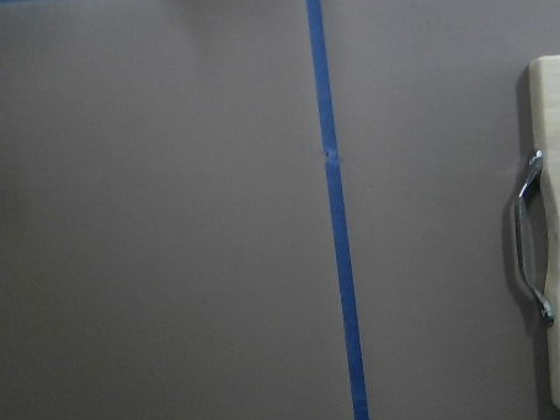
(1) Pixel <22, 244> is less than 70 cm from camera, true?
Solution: Yes.
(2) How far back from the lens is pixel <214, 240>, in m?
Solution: 0.392 m.
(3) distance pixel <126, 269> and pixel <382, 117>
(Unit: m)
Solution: 0.202 m.
